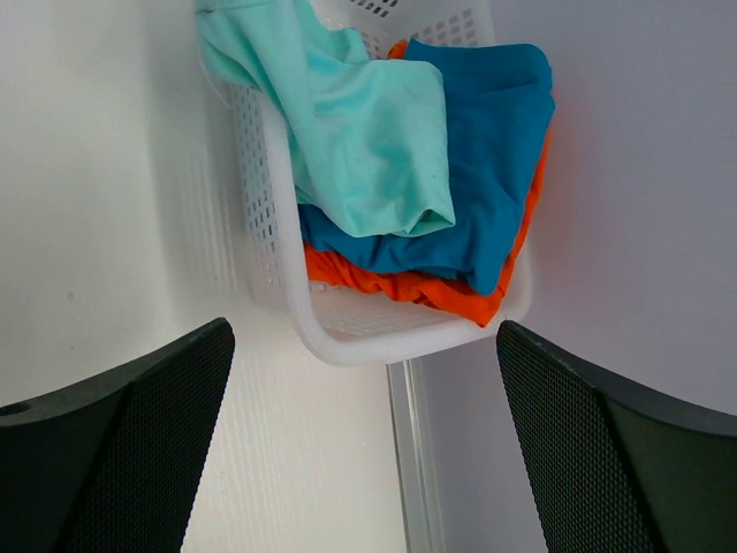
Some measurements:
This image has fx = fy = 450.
Where along the depth axis is the spot at (63,227), counting from the camera?
A) 62.3 centimeters
B) 25.2 centimeters
C) 16.0 centimeters
D) 39.6 centimeters
B)
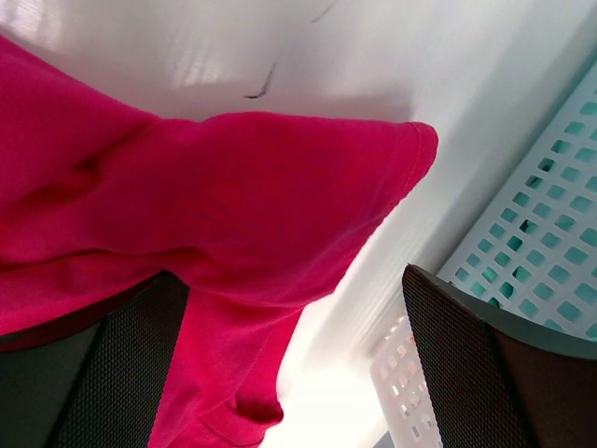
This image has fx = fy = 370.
Where along the depth axis is the spot at (36,218), counting from the camera?
A) 22.0 centimeters
B) 46.2 centimeters
C) 5.0 centimeters
D) 10.4 centimeters
D)
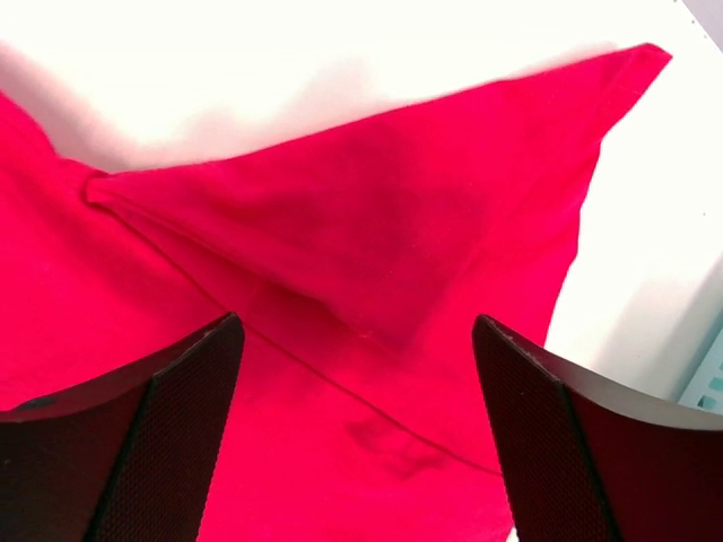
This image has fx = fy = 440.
Where along the depth axis is the spot at (462,70), counting from the camera?
A) 8.4 centimeters
B) 4.2 centimeters
C) 16.9 centimeters
D) 2.1 centimeters
C)
